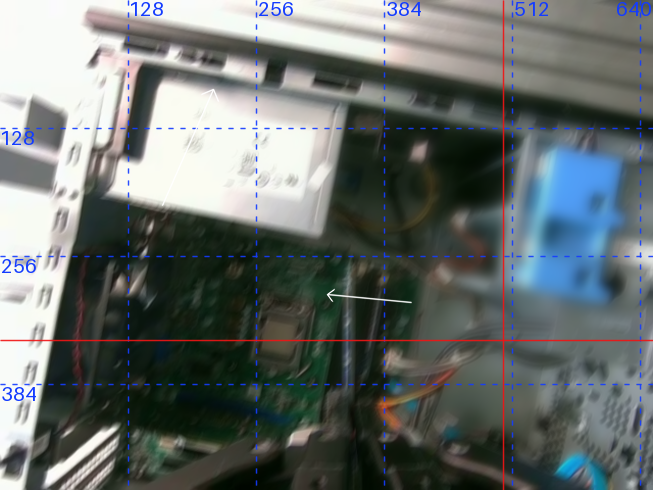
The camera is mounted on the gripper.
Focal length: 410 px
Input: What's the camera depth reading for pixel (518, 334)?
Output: Measured from the camera, pixel (518, 334) is 30.8 cm away.
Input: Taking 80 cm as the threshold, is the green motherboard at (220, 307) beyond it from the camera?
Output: No
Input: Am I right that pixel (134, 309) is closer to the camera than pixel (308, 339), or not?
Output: Yes
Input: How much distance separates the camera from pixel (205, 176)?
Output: Seen from the camera, pixel (205, 176) lies at a depth of 23.9 cm.
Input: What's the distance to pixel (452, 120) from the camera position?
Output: Seen from the camera, pixel (452, 120) lies at a depth of 23.0 cm.
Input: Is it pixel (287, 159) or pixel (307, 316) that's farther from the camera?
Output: Comparing pixel (287, 159) with pixel (307, 316), the object at greater depth is pixel (307, 316).
